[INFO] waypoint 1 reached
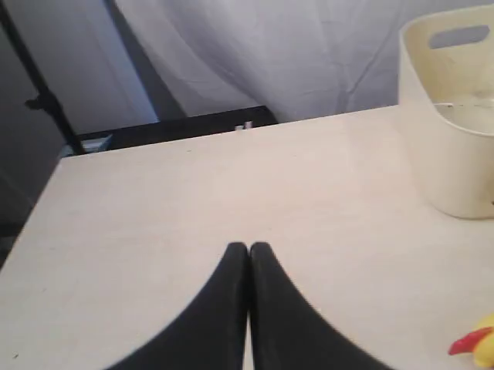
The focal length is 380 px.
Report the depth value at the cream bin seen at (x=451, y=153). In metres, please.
0.380
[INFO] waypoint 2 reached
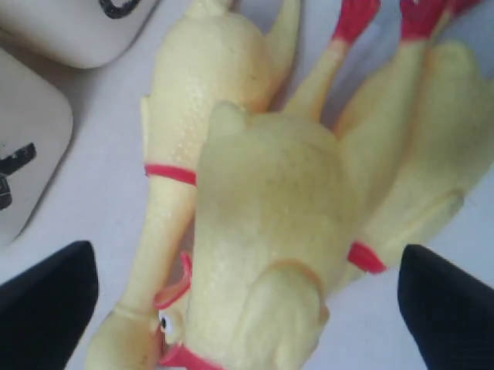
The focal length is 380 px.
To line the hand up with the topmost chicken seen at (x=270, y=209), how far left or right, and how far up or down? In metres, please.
right 0.008, then up 0.006
